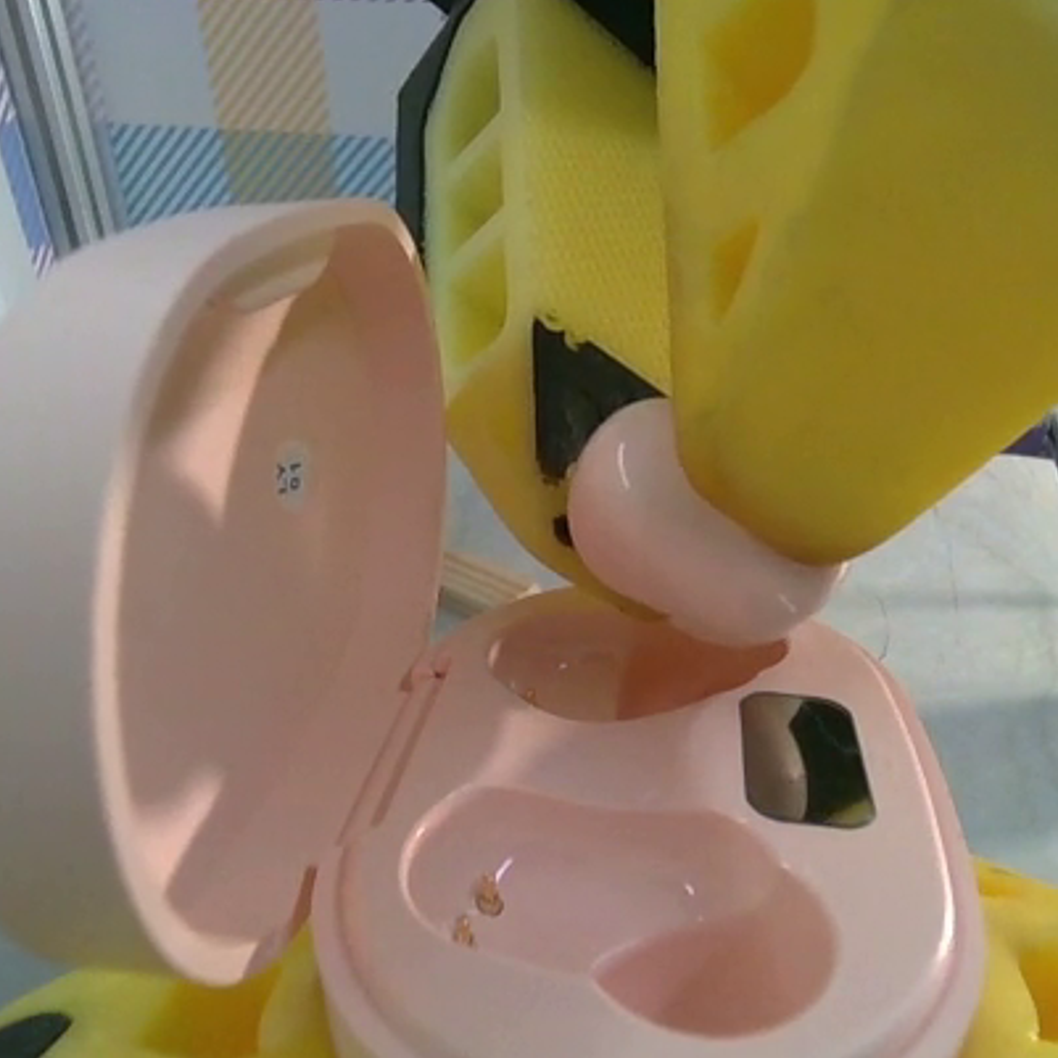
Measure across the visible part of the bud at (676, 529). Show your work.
Actual size ≈ 2.0 cm
Edge pixels: (583, 445), (788, 632)
Size in pixels = sqrt((788 - 583)^2 + (632 - 445)^2) = 277 px
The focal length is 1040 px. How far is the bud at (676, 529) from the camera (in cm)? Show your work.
Depth = focal length * actual size / size in pixels = 1040 * 2.0 / 277 = 7.5 cm
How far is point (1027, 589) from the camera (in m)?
0.550
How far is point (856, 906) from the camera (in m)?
0.067
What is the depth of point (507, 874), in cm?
7.1
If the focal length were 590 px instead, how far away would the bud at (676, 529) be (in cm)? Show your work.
Depth = focal length * actual size / size in pixels = 590 * 2.0 / 277 = 4.3 cm
